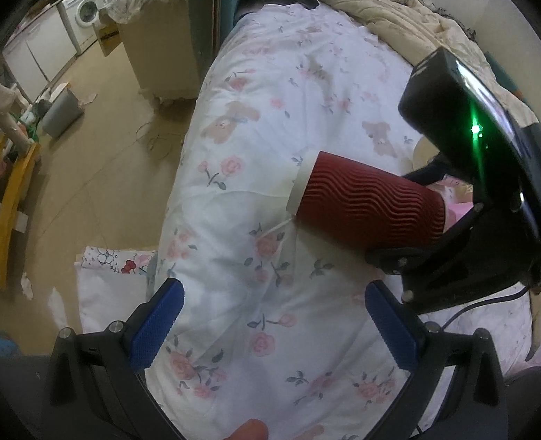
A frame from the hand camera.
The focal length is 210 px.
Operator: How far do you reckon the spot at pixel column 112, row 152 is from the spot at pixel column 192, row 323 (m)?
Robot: 0.918 m
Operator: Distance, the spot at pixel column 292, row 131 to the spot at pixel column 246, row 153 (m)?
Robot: 0.067 m
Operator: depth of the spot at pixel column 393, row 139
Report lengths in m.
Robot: 0.255 m
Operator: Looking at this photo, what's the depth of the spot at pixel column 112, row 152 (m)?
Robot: 0.708 m
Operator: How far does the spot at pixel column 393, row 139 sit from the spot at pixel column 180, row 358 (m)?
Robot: 0.351 m
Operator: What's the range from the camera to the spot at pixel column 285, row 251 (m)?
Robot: 0.188 m
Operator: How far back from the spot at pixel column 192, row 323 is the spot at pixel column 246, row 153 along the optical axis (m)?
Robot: 0.048 m
